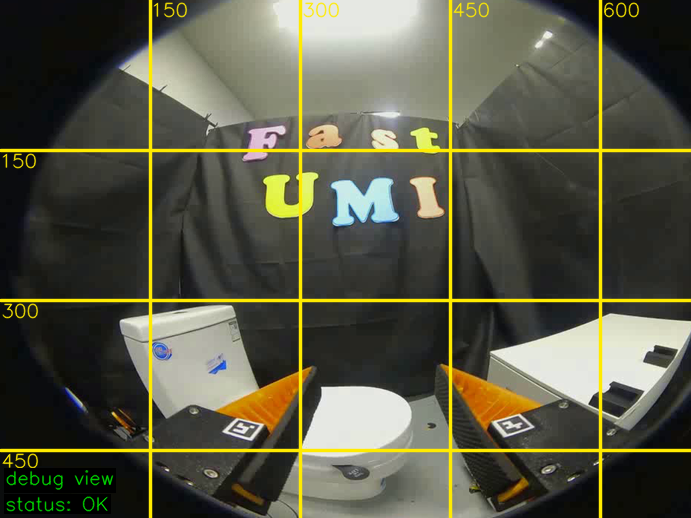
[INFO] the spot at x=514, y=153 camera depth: 82.0 cm
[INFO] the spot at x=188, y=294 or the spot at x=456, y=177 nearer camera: The spot at x=188, y=294
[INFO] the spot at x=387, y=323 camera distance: 120.5 cm
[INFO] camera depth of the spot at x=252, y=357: 117.6 cm
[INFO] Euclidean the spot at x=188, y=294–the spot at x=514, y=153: 188.7 cm
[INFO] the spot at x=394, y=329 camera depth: 119.9 cm
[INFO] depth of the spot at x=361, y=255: 125.9 cm
